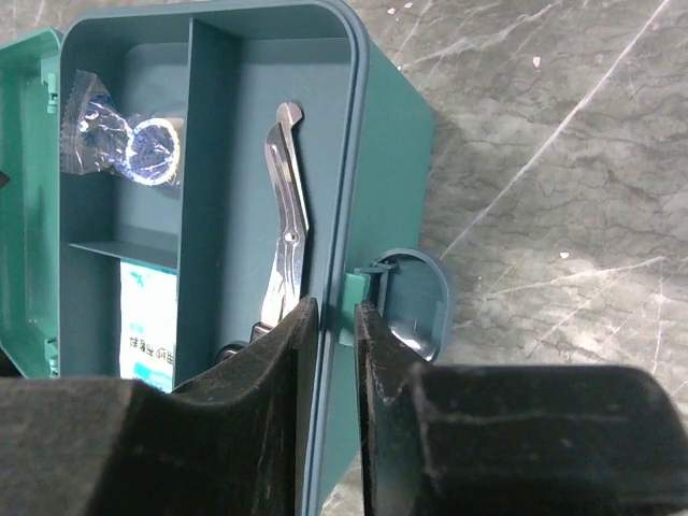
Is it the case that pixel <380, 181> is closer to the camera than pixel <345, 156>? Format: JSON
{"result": false}

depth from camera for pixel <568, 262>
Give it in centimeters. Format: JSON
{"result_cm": 23.5}

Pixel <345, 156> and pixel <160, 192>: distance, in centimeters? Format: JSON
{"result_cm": 11.6}

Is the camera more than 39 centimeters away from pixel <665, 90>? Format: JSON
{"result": false}

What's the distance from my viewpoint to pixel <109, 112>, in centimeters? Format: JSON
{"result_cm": 19.8}

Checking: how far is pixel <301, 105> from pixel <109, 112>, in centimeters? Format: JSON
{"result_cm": 9.6}

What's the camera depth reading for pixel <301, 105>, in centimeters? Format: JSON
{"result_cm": 17.6}

